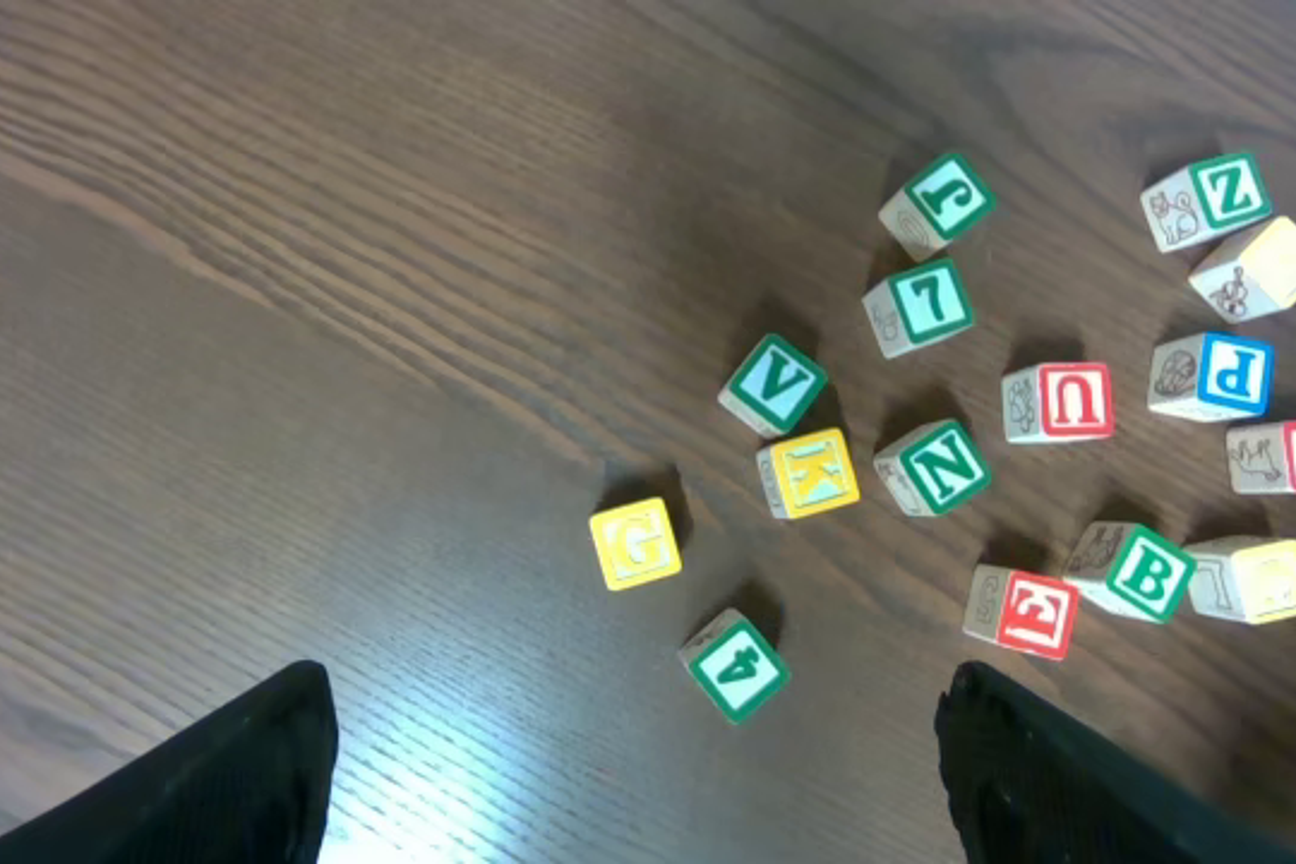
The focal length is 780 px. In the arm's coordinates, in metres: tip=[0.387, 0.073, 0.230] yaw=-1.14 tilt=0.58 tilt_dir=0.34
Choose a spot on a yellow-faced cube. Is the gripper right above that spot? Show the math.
Yellow-faced cube: at (634, 531)
Spot straight below the gripper: (594, 578)
Error right in the picture ≈ 0.015 m
Error up in the picture ≈ 0.021 m
Picture right, in the arm's axes = (cos(yaw), sin(yaw)) = (cos(-1.14), sin(-1.14)) = (0.418, -0.909)
Picture up, in the arm's axes = (-sin(yaw), cos(yaw)) = (0.909, 0.418)
Move = error right × picture right + error up × picture up = 0.015 × (0.418, -0.909) + 0.021 × (0.909, 0.418) = (0.025, -0.005) m
Target = tip + move = (0.387, 0.073) + (0.025, -0.005) = (0.412, 0.068) m
Length of the move = √(0.025² + (-0.005)²) = 0.025 m
Lined up (within 0.02 m)? 0.025 ≥ 0.02, so no
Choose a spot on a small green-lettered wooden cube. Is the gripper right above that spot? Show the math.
Small green-lettered wooden cube: at (730, 658)
Spot straight below the gripper: (594, 578)
Error right in the picture ≈ 0.053 m
Error up in the picture ≈ -0.028 m
Picture right, in the arm's axes = (cos(yaw), sin(yaw)) = (cos(-1.14), sin(-1.14)) = (0.418, -0.909)
Picture up, in the arm's axes = (-sin(yaw), cos(yaw)) = (0.909, 0.418)
Move = error right × picture right + error up × picture up = 0.053 × (0.418, -0.909) + (-0.028) × (0.909, 0.418) = (-0.003, -0.060) m
Target = tip + move = (0.387, 0.073) + (-0.003, -0.060) = (0.384, 0.013) m
Length of the move = √((-0.003)² + (-0.060)²) = 0.060 m
Lined up (within 0.02 m)? 0.060 ≥ 0.02, so no
